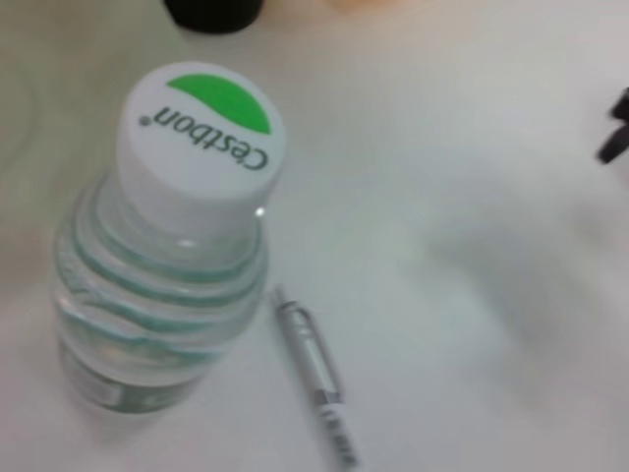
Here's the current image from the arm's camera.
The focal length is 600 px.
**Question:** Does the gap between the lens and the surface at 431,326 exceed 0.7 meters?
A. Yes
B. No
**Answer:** B

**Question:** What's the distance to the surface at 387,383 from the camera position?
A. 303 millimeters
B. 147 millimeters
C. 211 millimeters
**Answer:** A

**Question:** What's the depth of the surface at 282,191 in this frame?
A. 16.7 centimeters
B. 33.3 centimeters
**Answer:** B

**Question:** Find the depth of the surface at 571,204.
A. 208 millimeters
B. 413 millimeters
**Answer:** B

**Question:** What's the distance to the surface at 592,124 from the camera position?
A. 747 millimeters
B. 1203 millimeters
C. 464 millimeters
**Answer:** C

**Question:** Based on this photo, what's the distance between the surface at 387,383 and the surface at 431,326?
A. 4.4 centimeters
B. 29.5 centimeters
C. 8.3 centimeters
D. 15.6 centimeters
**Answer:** A

